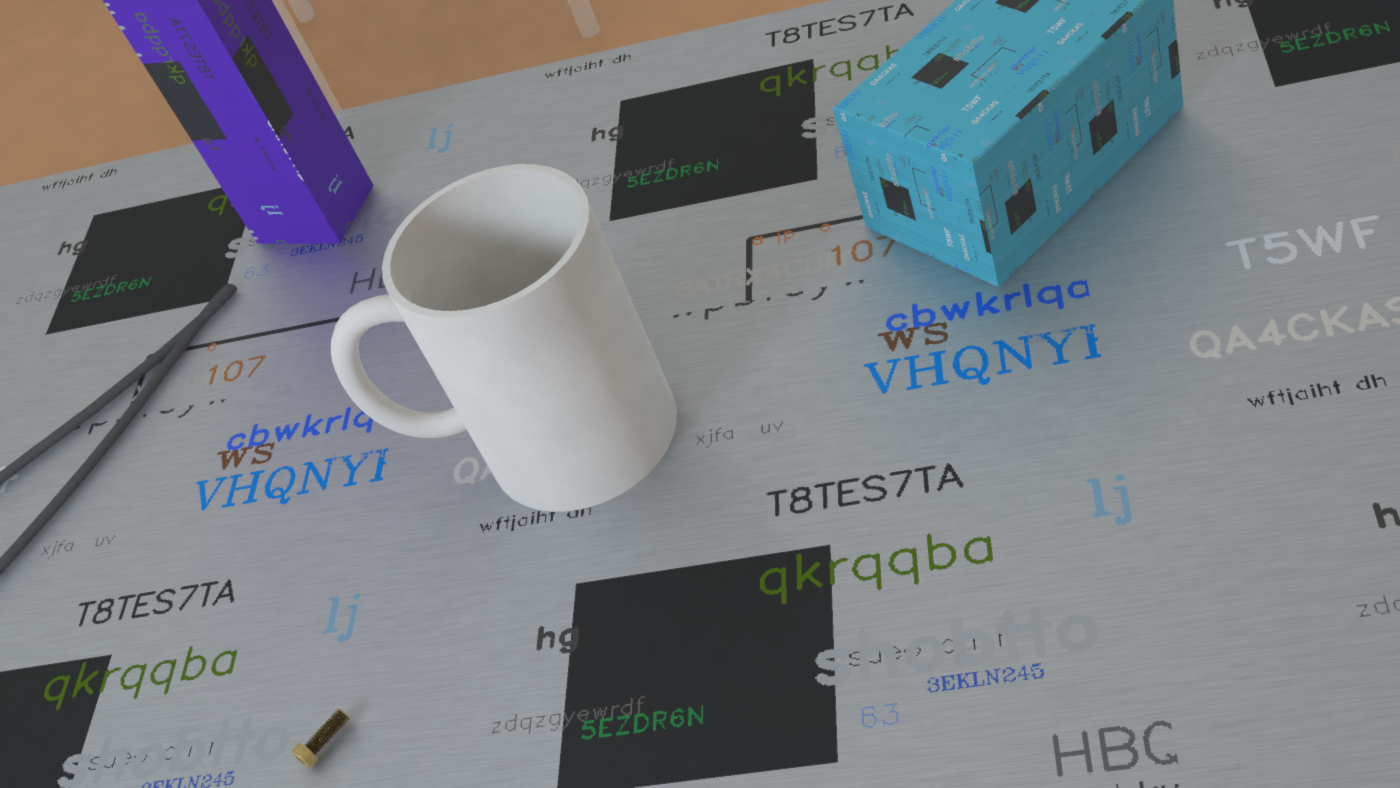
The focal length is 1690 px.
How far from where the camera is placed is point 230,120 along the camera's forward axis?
2.441ft

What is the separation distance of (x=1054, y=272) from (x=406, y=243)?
0.24m

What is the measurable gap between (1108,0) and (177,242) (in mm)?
457

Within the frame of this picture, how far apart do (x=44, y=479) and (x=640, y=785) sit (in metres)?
0.34

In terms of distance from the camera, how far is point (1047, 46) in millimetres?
639

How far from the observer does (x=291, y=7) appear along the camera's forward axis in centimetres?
271.3

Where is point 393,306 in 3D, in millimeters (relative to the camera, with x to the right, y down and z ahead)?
(-109, -31, 601)

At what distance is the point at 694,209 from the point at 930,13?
0.15 m

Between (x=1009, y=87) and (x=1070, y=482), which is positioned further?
(x=1009, y=87)

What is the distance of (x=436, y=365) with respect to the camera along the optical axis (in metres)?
0.59

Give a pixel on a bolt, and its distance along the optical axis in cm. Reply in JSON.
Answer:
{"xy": [319, 739], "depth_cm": 58.8}

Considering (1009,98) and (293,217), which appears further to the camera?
(293,217)

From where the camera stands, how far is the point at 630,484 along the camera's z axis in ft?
2.08

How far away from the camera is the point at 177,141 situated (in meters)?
2.54

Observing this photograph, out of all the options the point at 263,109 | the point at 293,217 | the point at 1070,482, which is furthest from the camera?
the point at 293,217

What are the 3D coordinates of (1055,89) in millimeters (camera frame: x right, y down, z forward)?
(131, -112, 623)

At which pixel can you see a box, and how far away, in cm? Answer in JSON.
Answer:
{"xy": [1007, 122], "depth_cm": 61.6}

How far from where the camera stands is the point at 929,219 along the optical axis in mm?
654

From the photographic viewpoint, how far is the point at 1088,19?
2.108ft
